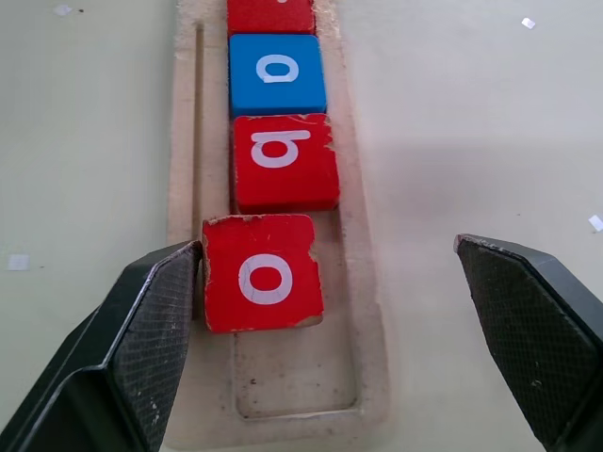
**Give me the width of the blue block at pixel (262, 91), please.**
~31 mm

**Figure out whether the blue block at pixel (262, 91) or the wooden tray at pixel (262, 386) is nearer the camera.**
the wooden tray

